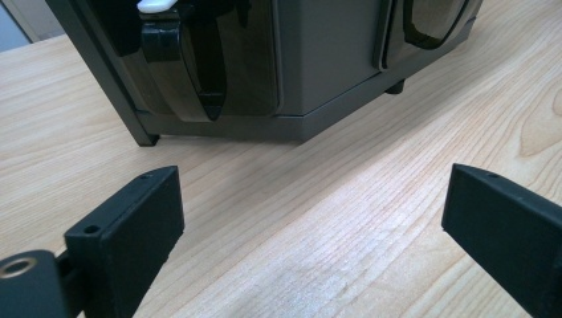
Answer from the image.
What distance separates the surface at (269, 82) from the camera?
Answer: 129 millimeters
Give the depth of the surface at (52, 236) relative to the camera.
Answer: 139 millimeters
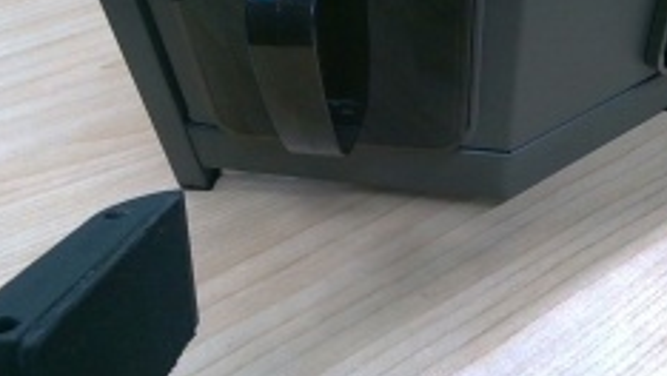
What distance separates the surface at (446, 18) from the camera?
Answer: 134 millimeters
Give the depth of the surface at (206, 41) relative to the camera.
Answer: 151 millimeters
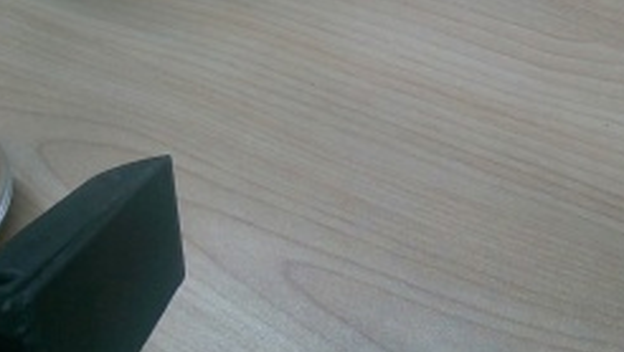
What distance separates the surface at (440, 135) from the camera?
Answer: 120 millimeters
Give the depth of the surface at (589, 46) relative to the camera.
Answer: 136 millimeters
